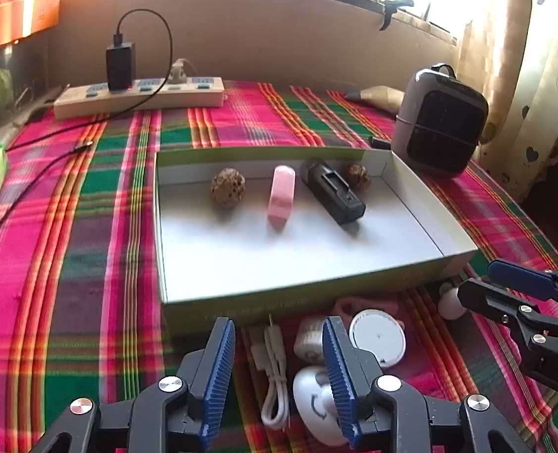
I want to know how far the pink clip at column 280, row 196 is from the camera. [millimeters] Just the number.
234
From where this photo was taken, how far away is the white round gadget at column 319, row 398? [millimeters] Just the number.
127
How far from the camera would you say the black charger at column 334, row 196 is? [millimeters] Just the number.
256
how far apart the power strip at column 138, row 95 and the black charger at column 334, row 196
[millimeters] Just the number.
302
Which is the more distant of the grey heater at column 441, row 119 and the shallow green-sided box at column 302, row 293?
grey heater
Tell me the distance from the viewpoint to the round white lid at column 377, row 336. [millimeters] Just the number.
148
Please give distance of point column 135, row 96 from the round white lid at column 377, row 336. [millimeters] Just the number.
402
